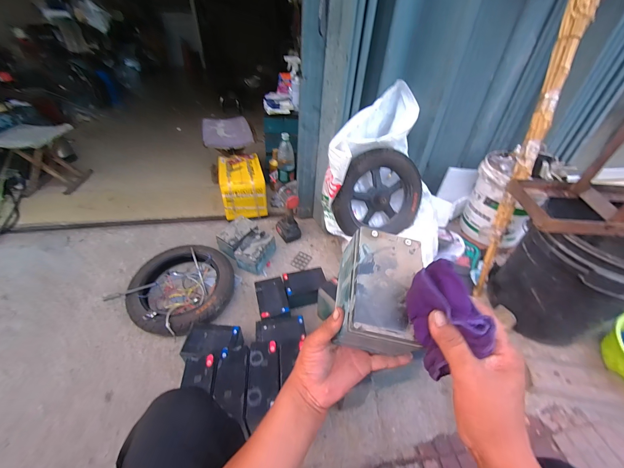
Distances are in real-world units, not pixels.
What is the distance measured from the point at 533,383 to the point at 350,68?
44.08 inches

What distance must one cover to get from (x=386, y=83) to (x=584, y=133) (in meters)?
0.942

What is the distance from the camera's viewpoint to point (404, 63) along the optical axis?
37.52 inches

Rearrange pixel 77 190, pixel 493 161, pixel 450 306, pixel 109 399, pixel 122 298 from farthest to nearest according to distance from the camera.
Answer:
pixel 77 190, pixel 493 161, pixel 122 298, pixel 109 399, pixel 450 306

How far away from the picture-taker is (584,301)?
29.77 inches

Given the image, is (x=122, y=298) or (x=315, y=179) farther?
(x=315, y=179)

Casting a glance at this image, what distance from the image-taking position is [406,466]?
0.691m

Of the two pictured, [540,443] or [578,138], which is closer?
[540,443]

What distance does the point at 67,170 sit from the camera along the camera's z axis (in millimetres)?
1498

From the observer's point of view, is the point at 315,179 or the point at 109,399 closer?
the point at 109,399

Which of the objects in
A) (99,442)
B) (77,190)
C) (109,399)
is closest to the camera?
(99,442)

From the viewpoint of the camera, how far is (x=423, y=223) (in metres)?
1.048

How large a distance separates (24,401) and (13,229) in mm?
754

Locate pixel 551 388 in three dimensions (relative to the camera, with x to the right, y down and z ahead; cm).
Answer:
(73.1, 47.1, 80.5)

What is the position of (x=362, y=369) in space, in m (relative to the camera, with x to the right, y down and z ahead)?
(0.073, 0.195, 0.380)

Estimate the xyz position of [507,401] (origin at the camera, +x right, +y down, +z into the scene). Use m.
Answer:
(0.178, 0.153, 0.241)

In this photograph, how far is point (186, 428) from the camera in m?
0.372

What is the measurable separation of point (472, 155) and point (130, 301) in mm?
1516

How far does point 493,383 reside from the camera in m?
0.248

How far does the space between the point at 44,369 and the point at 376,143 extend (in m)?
1.301

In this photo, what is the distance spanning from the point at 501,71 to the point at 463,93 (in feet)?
0.493

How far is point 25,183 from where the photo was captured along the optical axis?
4.855 ft

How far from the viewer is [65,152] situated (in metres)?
1.597
